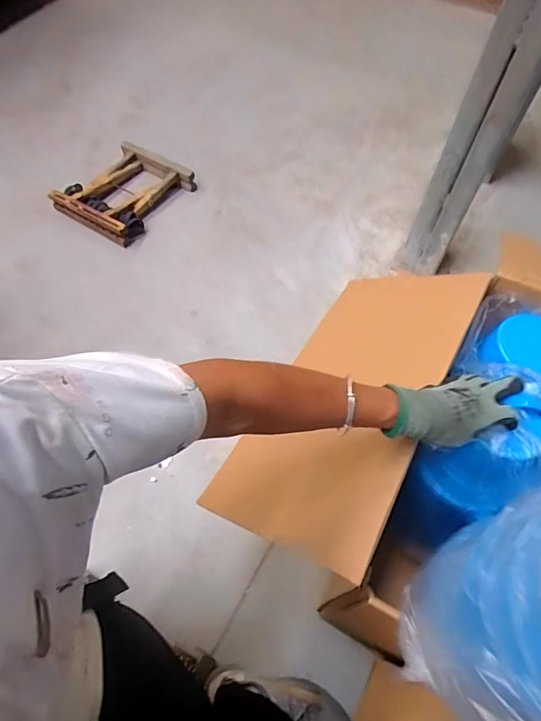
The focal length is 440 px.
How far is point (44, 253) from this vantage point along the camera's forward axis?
1380mm

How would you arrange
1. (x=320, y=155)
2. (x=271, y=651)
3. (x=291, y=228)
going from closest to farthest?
(x=271, y=651)
(x=291, y=228)
(x=320, y=155)

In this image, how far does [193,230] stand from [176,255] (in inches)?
4.02

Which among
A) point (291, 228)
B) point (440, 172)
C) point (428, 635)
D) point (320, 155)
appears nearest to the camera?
point (428, 635)

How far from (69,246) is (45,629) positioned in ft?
4.261

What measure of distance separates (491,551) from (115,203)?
1.400 m

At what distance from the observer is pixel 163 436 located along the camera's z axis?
0.301m

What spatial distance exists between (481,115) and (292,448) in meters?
0.784

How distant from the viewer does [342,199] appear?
144.0 cm

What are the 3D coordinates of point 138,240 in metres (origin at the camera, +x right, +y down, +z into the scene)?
(-0.398, -0.361, 1.313)

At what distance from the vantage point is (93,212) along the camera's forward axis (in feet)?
4.226

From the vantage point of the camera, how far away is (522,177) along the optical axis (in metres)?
1.565

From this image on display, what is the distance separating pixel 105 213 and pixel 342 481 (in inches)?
44.24

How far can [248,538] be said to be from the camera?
0.870 metres

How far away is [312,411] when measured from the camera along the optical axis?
0.404m

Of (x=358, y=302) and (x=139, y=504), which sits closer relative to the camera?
(x=358, y=302)

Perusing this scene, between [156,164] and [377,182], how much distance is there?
742 millimetres

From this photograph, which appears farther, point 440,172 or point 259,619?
point 440,172

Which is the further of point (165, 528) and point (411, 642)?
point (165, 528)

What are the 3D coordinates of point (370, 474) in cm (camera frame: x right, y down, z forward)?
(11.7, 13.4, 51.2)

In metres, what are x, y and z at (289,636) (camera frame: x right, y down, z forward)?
(0.033, 0.486, 0.767)

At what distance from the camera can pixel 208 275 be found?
4.143 ft

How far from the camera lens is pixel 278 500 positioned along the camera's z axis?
0.551m
